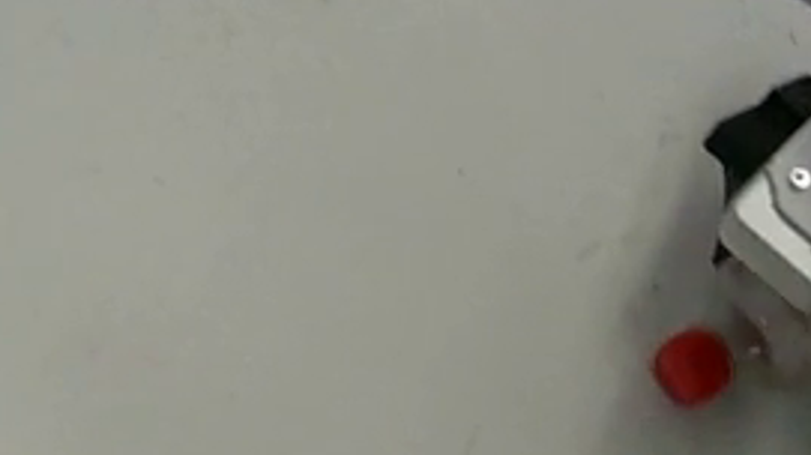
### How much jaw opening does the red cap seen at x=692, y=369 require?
3.4 cm

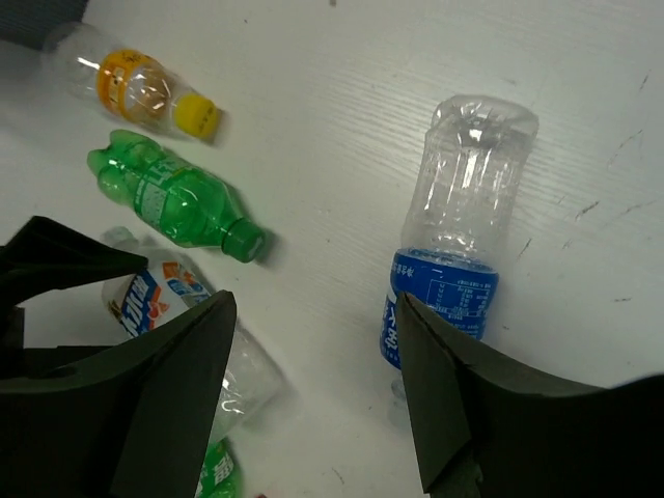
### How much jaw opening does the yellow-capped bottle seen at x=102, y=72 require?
5.5 cm

